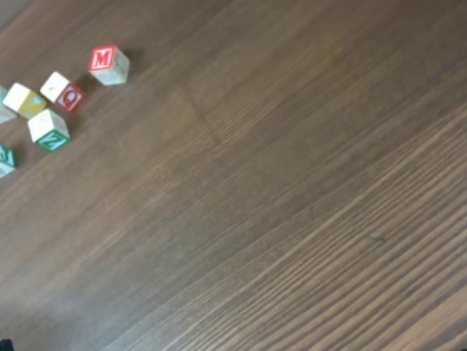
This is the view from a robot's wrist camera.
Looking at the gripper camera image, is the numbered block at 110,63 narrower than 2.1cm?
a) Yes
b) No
b
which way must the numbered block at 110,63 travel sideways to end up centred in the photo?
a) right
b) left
a
